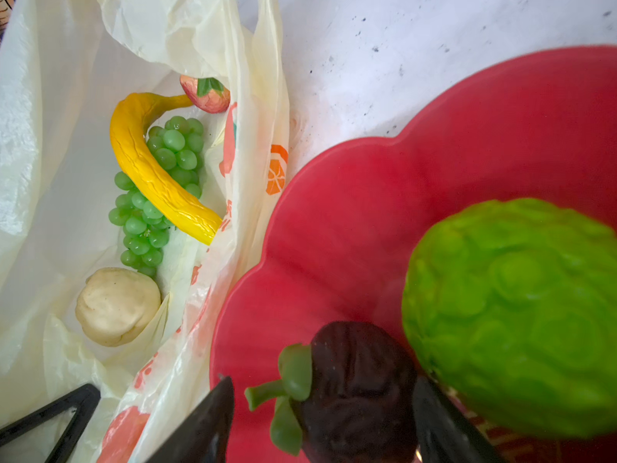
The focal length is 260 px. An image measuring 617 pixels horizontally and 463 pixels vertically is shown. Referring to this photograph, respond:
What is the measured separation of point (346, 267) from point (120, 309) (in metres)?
0.24

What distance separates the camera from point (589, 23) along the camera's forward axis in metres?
0.12

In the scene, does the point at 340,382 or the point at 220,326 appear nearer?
the point at 340,382

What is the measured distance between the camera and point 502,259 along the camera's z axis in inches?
2.39

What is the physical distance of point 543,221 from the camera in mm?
63

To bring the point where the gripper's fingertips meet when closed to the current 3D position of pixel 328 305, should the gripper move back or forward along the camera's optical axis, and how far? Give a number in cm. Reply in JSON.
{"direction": "forward", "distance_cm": 5.9}

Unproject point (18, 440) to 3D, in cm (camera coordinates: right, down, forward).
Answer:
(-21.2, 14.3, 19.5)

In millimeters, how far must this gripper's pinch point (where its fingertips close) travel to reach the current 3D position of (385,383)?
24

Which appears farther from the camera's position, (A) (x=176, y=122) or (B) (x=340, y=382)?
(A) (x=176, y=122)

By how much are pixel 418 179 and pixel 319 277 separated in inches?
2.83

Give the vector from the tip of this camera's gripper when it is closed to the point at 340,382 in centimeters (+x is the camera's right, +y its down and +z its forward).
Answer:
(0.8, -0.2, 0.2)

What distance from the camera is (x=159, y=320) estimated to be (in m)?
0.28

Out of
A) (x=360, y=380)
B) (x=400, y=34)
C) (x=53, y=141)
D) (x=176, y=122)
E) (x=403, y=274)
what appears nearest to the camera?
(x=360, y=380)

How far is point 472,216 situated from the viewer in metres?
0.08

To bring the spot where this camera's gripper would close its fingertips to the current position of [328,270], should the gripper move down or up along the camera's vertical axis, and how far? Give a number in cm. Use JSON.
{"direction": "up", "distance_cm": 3.4}

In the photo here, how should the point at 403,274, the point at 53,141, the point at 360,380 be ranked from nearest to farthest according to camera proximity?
the point at 360,380 < the point at 403,274 < the point at 53,141

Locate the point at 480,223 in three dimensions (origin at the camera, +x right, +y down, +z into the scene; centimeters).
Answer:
(4.9, -0.2, 7.1)

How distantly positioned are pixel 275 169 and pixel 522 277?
0.505 ft

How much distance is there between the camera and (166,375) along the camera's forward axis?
0.527 feet

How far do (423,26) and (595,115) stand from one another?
127 millimetres

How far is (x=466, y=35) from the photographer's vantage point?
0.488ft

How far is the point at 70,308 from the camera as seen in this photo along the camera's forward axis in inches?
10.31

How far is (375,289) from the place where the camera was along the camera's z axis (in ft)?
0.48

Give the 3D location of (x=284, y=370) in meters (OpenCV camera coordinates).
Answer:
(-0.009, 0.052, 0.102)

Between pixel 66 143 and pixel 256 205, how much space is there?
6.69 inches

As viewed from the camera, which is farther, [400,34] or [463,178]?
[400,34]

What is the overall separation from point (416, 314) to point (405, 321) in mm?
11
